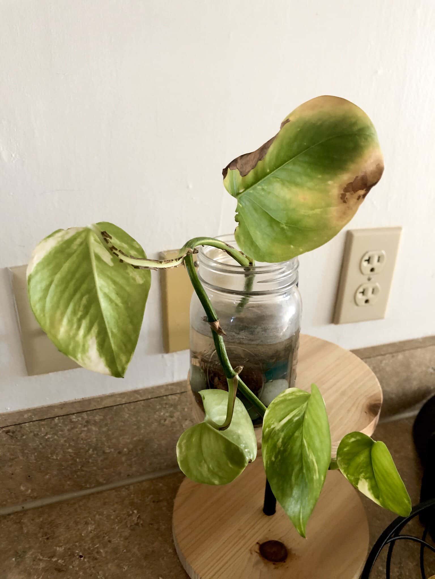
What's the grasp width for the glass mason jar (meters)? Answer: 0.101
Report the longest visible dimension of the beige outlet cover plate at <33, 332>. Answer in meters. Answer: 0.117
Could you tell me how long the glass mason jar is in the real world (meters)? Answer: 0.176
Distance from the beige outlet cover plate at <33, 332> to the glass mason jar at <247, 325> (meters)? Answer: 0.230
